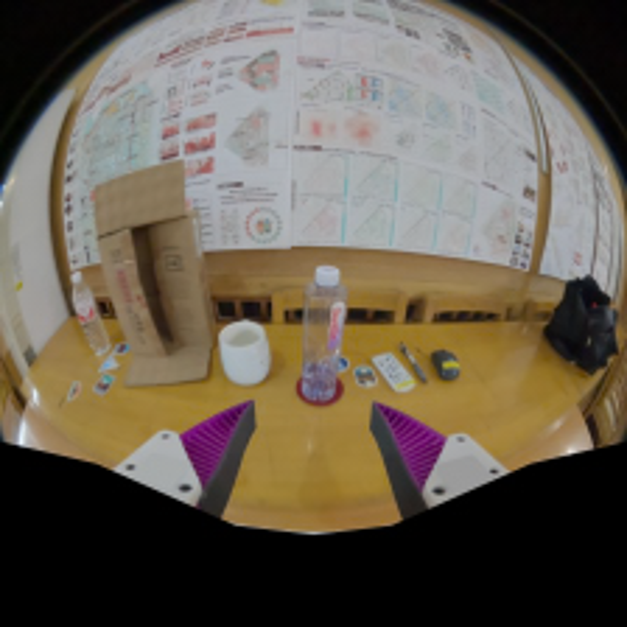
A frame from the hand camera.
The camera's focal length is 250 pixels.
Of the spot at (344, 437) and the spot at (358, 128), the spot at (344, 437) is lower.
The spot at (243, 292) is 5.8 cm above the tabletop.
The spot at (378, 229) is 24.5 cm above the tabletop.
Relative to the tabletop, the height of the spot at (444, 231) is 26.2 cm.
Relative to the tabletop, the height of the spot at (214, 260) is 15.0 cm.
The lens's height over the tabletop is 35.2 cm.
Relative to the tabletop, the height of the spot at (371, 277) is 10.7 cm.
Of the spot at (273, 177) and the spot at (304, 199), the spot at (273, 177) is higher.
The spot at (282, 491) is 0.0 cm above the tabletop.
